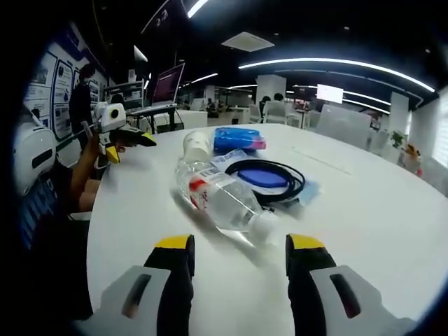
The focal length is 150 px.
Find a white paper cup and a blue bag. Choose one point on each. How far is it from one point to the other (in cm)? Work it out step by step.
White paper cup: pixel (196, 145), depth ≈ 29.4 cm
Blue bag: pixel (239, 138), depth ≈ 36.8 cm
Difference across the image ≈ 9.3 cm
Depth difference = 36.8 − 29.4 = 7.4 cm
Straight-line distance = √(difference across the image² + depth difference²) = √(9.3² + 7.4²) = 11.9 cm
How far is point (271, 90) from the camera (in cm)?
461.9
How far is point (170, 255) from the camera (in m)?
0.075
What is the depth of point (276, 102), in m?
2.694
